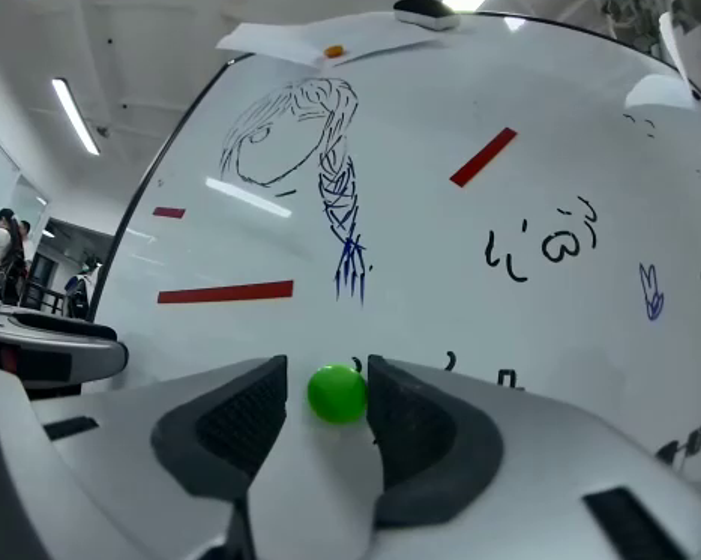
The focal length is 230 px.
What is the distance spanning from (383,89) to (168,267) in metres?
0.267

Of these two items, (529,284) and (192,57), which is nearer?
(529,284)

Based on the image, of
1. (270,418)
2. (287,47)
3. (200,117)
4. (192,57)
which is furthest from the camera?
(192,57)

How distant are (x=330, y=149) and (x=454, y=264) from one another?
0.425ft

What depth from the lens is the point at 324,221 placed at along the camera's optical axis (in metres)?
0.145

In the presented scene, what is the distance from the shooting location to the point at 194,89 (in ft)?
5.821

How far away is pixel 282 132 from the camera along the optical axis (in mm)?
185

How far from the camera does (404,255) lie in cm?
12.8

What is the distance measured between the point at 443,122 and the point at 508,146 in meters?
0.054

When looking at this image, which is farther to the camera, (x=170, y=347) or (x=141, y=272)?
(x=141, y=272)

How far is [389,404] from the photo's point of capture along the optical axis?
95 mm

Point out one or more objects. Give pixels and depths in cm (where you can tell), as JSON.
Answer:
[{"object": "whiteboard", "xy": [569, 338]}, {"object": "green magnet", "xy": [338, 392], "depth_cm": 10.6}]

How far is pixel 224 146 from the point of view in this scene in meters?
0.201

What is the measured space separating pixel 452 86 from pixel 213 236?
0.261 metres

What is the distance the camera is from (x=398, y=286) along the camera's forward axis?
0.124 m

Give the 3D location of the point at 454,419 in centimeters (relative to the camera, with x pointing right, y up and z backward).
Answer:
(3.1, -4.2, -6.1)

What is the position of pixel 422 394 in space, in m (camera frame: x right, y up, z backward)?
(0.025, -0.040, -0.077)

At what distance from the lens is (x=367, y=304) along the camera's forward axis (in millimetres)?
124
